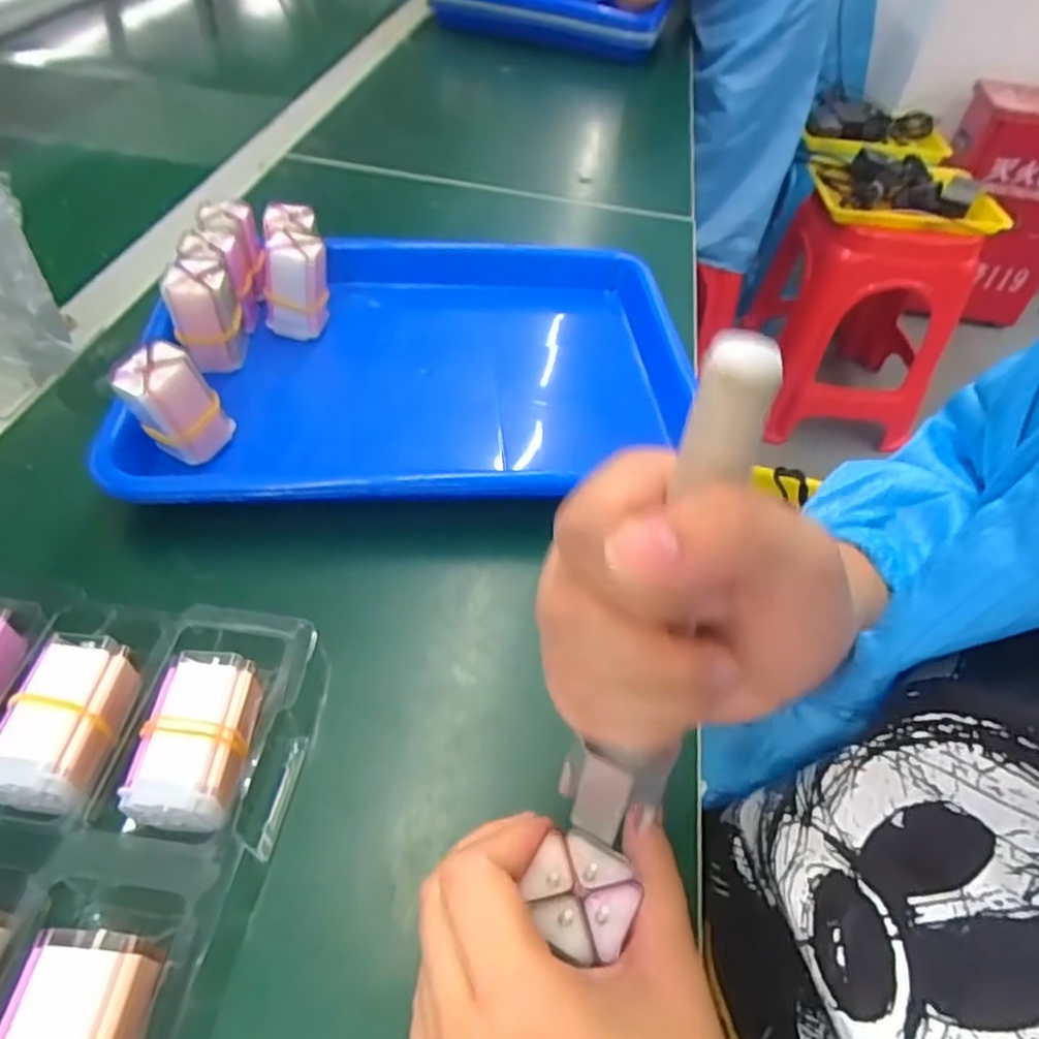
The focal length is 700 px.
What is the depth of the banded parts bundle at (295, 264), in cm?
45.8
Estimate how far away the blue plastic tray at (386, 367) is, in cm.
43.9
